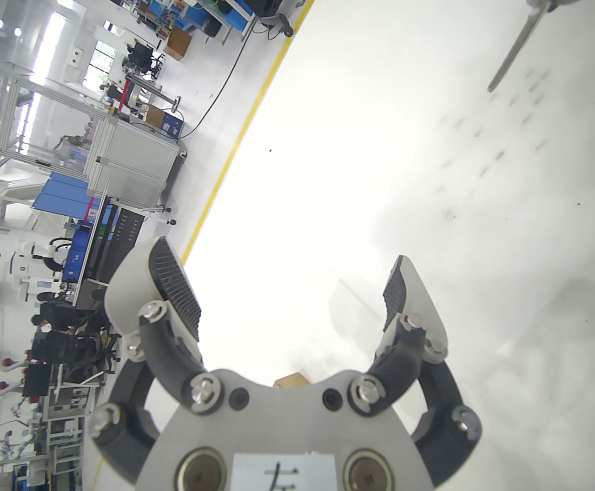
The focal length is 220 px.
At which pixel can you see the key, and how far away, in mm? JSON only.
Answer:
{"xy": [512, 60], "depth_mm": 145}

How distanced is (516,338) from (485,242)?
0.205ft

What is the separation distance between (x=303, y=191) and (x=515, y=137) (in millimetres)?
187

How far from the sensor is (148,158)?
8.334 feet

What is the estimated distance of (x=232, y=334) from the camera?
306 millimetres

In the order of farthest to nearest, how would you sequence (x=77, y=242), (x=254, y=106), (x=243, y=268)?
1. (x=77, y=242)
2. (x=254, y=106)
3. (x=243, y=268)

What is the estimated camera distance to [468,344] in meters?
0.141

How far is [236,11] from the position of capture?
2.161 metres

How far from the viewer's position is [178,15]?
13.071 feet

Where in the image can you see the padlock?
(292, 381)

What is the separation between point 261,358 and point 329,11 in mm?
475

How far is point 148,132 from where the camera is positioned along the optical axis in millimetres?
2498

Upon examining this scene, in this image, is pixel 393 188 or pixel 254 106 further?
pixel 254 106

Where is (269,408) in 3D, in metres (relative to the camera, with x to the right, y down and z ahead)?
(-0.005, 0.041, 0.055)

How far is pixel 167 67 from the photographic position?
4.988 meters

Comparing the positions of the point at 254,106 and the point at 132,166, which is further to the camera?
the point at 132,166

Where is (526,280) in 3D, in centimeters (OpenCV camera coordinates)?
(14.7, 2.2, 12.7)

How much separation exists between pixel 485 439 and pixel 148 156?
3.211m

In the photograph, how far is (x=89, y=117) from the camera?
2.295 m
